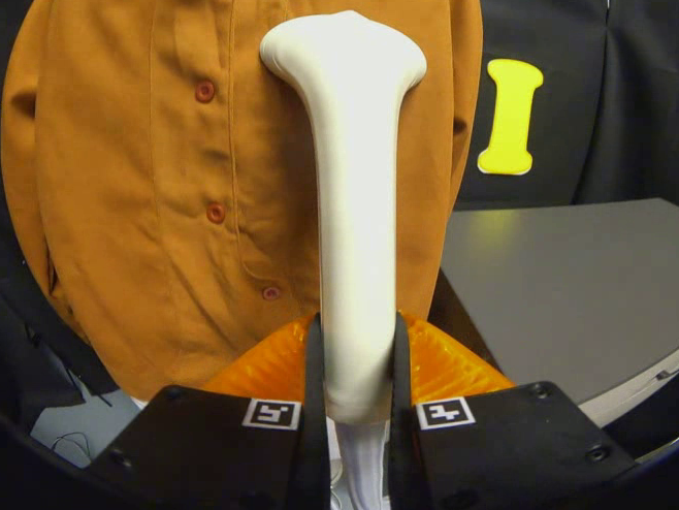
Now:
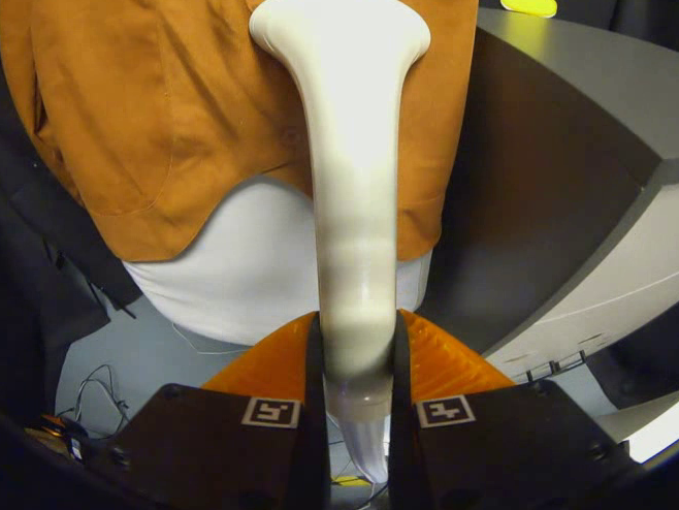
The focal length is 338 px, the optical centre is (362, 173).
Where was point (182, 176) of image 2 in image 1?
[189, 373]
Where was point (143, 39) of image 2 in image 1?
[150, 265]
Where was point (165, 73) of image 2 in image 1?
[172, 297]
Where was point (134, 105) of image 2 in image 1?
[145, 314]
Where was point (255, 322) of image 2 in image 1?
hidden
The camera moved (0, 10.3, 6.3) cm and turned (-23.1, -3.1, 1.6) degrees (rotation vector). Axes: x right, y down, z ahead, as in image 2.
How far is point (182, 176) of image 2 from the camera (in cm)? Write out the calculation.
Same point in image 1: (189, 373)
Lens distortion: too large to triangulate
Depth: about 23.1 cm
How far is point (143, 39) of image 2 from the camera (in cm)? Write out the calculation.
Same point in image 1: (150, 265)
Lens distortion: too large to triangulate
Depth: about 18.8 cm
